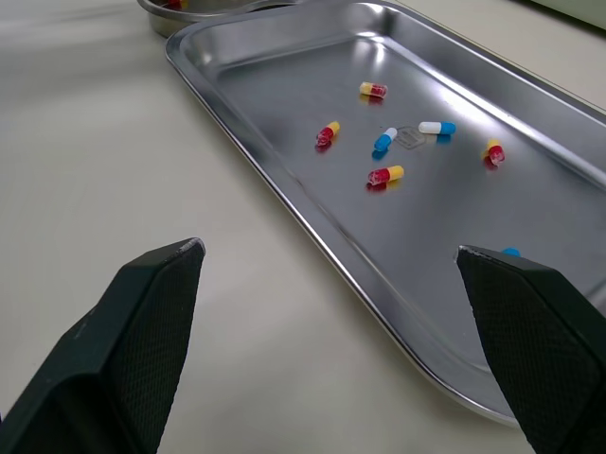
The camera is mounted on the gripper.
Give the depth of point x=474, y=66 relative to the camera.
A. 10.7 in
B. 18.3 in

A

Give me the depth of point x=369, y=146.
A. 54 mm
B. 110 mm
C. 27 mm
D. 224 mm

D

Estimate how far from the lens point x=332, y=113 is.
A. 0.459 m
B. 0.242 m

B

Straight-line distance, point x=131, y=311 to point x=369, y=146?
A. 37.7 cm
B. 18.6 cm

B

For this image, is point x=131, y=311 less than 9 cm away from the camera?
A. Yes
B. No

A

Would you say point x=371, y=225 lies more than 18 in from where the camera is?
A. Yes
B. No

B

